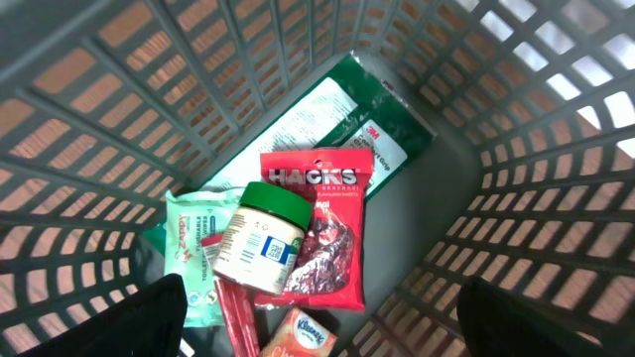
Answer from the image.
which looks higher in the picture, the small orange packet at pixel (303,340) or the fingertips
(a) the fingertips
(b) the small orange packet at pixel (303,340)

(a)

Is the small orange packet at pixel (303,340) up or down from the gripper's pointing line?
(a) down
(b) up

(a)

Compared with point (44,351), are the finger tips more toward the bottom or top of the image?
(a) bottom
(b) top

(b)

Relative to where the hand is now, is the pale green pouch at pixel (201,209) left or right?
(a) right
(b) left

(b)

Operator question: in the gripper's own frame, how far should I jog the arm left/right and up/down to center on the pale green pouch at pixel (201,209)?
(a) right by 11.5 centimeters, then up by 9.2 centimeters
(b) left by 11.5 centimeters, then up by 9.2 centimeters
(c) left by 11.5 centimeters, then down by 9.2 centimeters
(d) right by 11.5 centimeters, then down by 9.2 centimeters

(c)

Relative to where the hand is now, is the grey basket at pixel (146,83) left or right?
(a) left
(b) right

(a)

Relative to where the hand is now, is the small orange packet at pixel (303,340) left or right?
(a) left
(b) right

(a)

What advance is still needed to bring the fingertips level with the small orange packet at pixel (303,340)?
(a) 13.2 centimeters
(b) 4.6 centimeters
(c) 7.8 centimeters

(a)

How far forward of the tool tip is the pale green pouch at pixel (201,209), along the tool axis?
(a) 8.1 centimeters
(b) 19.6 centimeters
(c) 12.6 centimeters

(b)

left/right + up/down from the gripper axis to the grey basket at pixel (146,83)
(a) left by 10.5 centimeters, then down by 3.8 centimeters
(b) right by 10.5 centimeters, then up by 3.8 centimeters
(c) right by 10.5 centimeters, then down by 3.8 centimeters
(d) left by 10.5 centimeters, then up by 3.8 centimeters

(d)

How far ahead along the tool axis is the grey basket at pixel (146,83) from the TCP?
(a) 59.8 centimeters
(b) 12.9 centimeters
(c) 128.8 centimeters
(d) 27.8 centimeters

(b)

